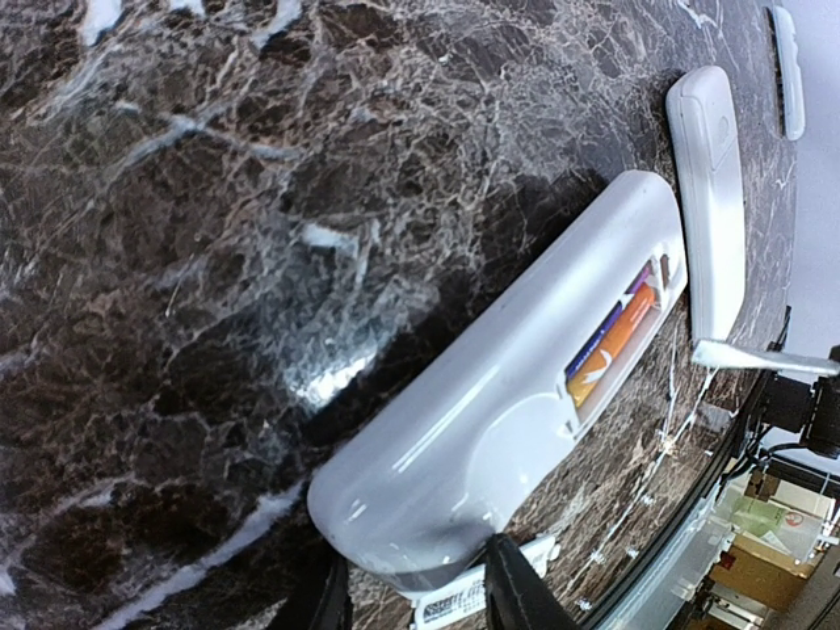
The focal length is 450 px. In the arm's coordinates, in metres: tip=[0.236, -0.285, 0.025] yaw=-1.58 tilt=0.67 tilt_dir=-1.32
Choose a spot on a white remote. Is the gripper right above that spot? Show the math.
White remote: pixel (701, 110)
Where the gripper would land: (419, 555)
Gap right in the picture: about 0.129 m
Gap up in the picture: about 0.113 m
Picture right, in the arm's axes = (cos(yaw), sin(yaw)) = (cos(-1.58), sin(-1.58)) = (-0.009, -1.000)
Picture up, in the arm's axes = (-sin(yaw), cos(yaw)) = (1.000, -0.009)
Move = gap right * picture right + gap up * picture up = 0.129 * (-0.009, -1.000) + 0.113 * (1.000, -0.009) = (0.112, -0.130) m
New position = tip + move = (0.236, -0.285) + (0.112, -0.130) = (0.348, -0.415) m
Distance to move = sqrt(0.112^2 + (-0.130)^2) = 0.172 m
Lined up (within 0.02 m)? 0.172 >= 0.02, so no
